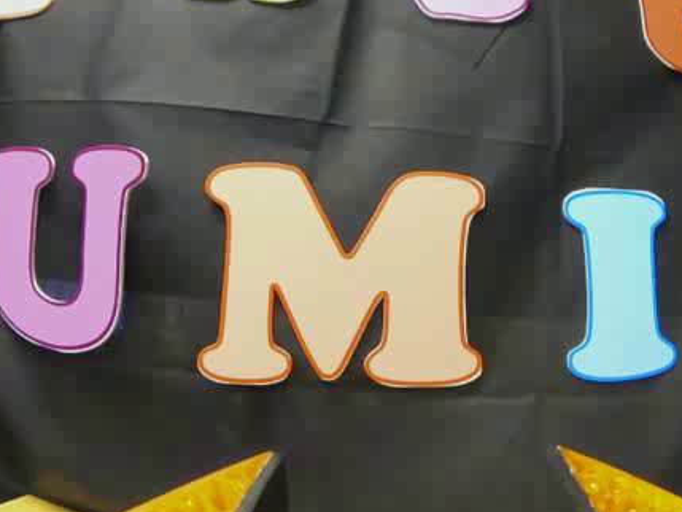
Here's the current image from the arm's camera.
Q1. Compute the depth of the surface at [331, 272] in camera coordinates. Answer in cm. Reply in plain English.
A1. The depth is 67.4cm.

Q2. What's the distance from my viewpoint to the surface at [399, 172]? Answer in cm. Reply in plain English.
A2. The camera is 71.7cm from the surface at [399, 172].

Q3. i need the depth for the surface at [78, 447]
Answer in cm. Reply in plain English.
A3. That's 64.8cm.

Q4. I'd like the distance from the camera to the surface at [193, 363]. Answer in cm. Reply in plain English.
A4. I'd estimate 66.5cm.

Q5. What's the depth to the surface at [323, 18]? Answer in cm. Reply in plain English.
A5. 75.7cm.

